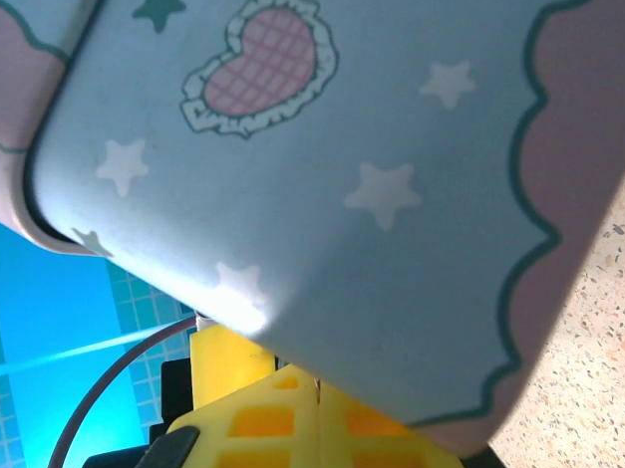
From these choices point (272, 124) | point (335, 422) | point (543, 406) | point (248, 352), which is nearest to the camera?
point (272, 124)

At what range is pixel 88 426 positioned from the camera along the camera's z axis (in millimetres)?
662

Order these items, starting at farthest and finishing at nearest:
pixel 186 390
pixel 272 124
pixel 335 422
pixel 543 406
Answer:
pixel 543 406 > pixel 186 390 > pixel 335 422 > pixel 272 124

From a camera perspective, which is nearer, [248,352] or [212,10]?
[212,10]

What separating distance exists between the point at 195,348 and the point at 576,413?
19.6cm

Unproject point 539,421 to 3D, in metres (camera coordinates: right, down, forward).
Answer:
(0.134, 0.111, 0.227)

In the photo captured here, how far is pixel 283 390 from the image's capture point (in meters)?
0.076

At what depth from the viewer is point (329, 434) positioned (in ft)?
0.198

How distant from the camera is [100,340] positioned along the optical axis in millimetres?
679

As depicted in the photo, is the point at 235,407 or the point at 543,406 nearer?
the point at 235,407

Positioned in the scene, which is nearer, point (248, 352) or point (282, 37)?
point (282, 37)

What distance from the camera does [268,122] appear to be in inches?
1.67

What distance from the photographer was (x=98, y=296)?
686 millimetres

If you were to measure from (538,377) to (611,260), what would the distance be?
0.095m

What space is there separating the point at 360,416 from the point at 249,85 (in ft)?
0.182

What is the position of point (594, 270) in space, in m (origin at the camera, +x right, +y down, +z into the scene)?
(0.123, 0.016, 0.168)

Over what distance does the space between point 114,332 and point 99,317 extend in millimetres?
37

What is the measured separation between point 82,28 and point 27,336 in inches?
31.30

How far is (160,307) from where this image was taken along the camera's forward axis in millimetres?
700

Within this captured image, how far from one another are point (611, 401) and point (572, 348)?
0.086ft

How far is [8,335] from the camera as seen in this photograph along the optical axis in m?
0.660

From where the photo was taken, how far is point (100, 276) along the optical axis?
27.13 inches

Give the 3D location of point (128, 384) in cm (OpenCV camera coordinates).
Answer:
(-32.3, 26.5, 67.7)
